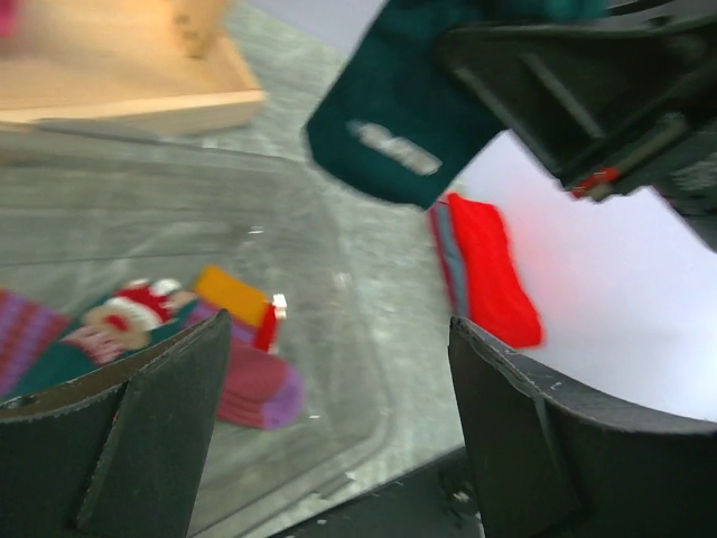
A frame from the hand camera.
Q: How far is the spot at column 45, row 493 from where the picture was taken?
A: Looks like 6.3 cm.
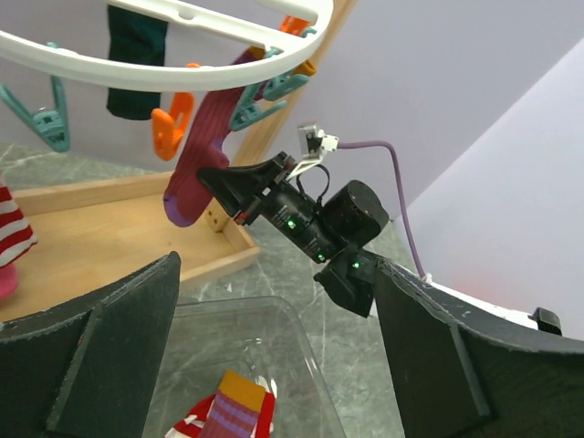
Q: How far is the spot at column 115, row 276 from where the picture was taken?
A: Looks like 58.0 cm.
